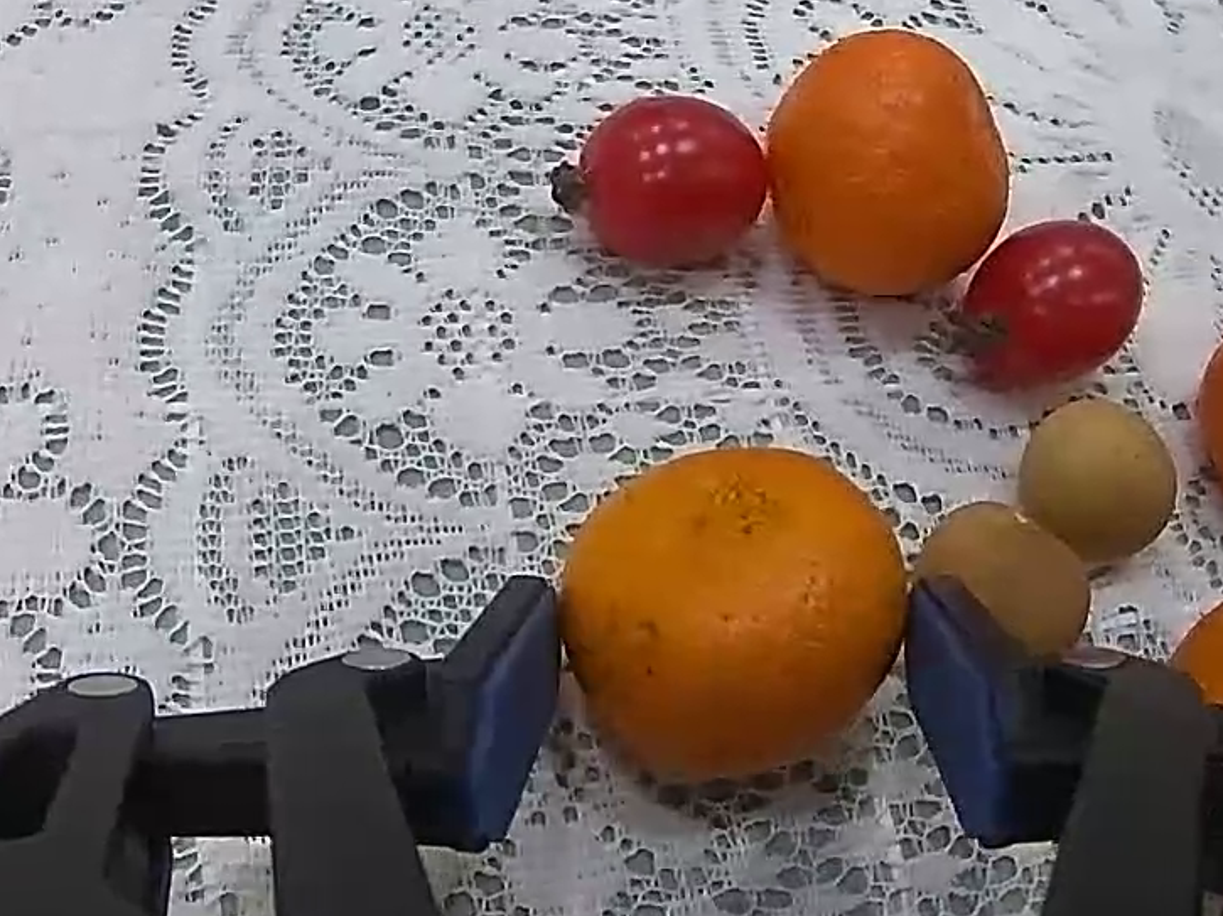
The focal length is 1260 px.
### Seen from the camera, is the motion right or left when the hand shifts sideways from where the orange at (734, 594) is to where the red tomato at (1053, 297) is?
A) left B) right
B

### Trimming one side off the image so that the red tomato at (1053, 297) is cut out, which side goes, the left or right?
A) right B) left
A

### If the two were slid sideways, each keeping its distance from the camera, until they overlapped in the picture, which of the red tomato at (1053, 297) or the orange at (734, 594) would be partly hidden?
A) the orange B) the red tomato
B

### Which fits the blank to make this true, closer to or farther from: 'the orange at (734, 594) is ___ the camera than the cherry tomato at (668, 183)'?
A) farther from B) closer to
B

